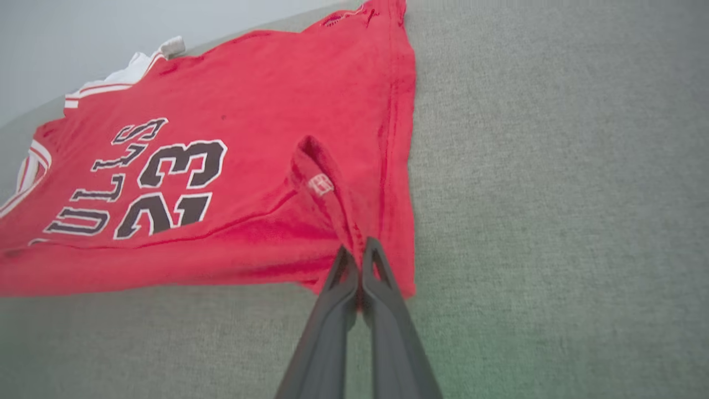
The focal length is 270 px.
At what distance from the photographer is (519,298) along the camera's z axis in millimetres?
129

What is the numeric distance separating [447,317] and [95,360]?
0.769ft

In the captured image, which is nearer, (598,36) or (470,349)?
(470,349)

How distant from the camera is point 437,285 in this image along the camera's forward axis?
140 mm

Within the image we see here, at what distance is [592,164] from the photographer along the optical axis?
14.7 cm

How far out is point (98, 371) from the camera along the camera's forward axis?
0.17 m

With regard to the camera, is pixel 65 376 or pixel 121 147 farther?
pixel 121 147

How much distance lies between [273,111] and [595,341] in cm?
23.7

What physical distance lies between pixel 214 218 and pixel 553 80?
0.24 m

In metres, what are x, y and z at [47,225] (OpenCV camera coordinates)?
(-0.268, 0.024, 0.226)

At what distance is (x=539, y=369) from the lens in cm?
11.7

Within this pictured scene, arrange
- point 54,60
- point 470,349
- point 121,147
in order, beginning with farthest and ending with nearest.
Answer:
point 54,60, point 121,147, point 470,349

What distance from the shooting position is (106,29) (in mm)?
489

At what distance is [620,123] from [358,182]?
0.16 metres

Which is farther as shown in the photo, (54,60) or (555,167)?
(54,60)

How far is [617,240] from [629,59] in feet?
0.45

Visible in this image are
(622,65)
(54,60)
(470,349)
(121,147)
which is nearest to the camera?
(470,349)

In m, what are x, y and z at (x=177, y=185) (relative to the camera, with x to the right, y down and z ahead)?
(-0.133, -0.010, 0.205)

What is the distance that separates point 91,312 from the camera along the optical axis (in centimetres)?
19.2

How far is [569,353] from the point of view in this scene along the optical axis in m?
0.12

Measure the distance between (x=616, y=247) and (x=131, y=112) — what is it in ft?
1.31

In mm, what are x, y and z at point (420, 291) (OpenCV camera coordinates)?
(35, 48, 141)

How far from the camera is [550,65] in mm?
187
